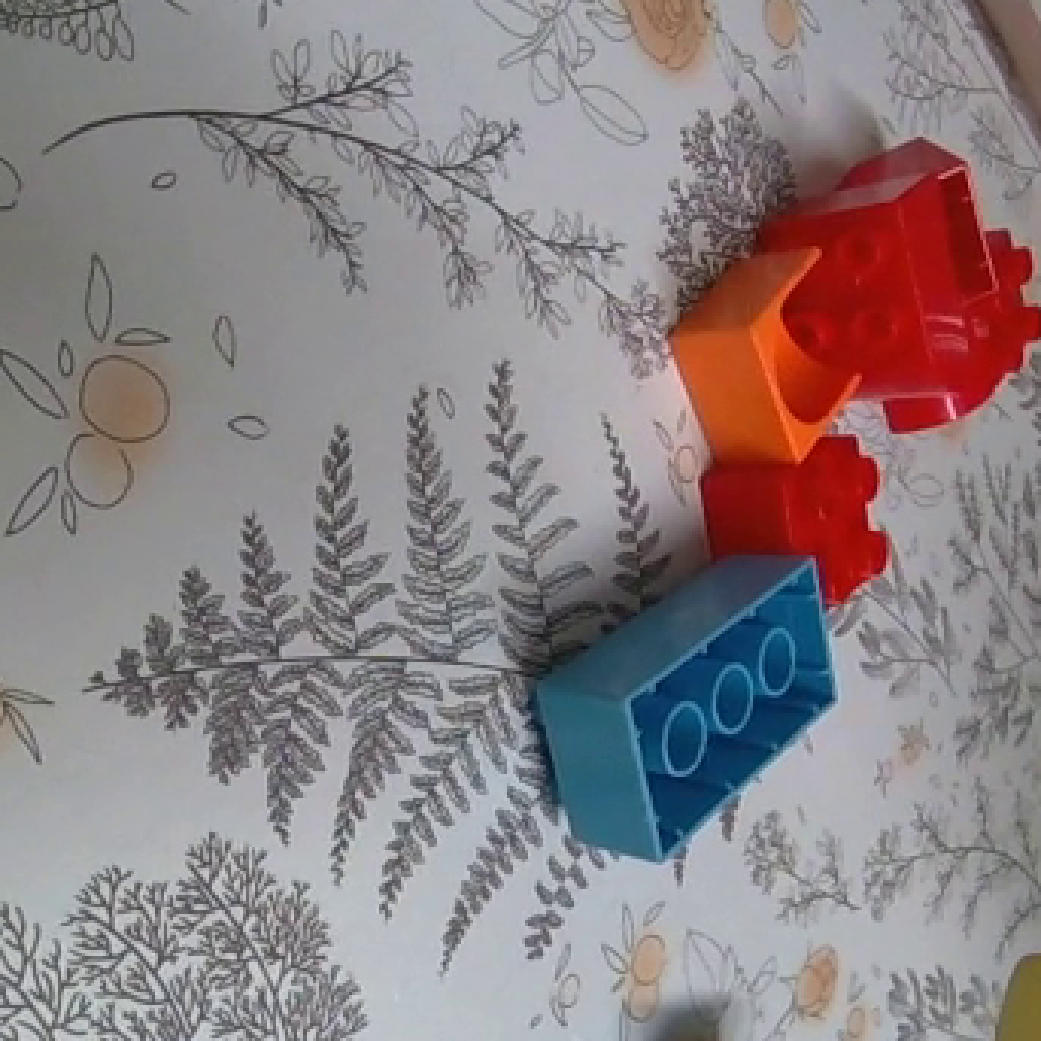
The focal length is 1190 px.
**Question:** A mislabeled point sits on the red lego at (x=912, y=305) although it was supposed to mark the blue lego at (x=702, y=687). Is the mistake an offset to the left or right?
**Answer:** right

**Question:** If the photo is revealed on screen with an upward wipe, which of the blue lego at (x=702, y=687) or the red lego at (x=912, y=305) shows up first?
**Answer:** the blue lego

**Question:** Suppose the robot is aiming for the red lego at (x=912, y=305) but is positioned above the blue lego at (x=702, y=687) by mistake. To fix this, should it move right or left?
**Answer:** right

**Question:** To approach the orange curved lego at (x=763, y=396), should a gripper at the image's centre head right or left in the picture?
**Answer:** right

